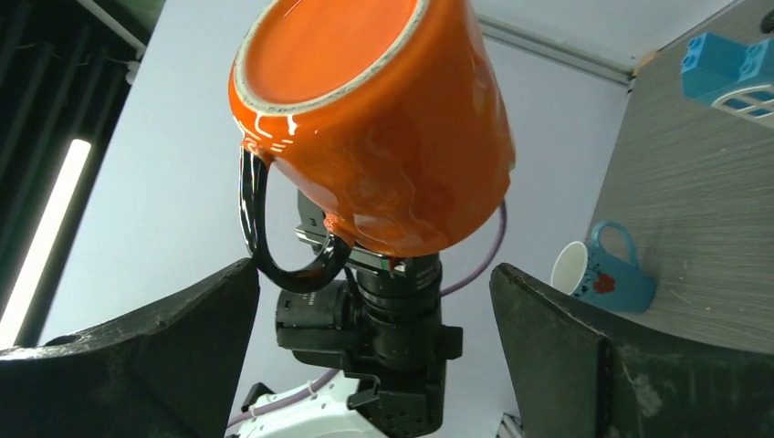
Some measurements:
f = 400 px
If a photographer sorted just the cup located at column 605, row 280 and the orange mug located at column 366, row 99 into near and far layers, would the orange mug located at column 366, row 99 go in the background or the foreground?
the foreground
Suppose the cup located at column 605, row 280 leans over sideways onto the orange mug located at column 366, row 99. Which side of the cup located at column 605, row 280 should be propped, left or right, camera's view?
left
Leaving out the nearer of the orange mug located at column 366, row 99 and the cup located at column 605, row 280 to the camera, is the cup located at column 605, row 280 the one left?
yes
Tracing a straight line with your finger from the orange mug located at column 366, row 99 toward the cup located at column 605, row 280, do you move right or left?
right
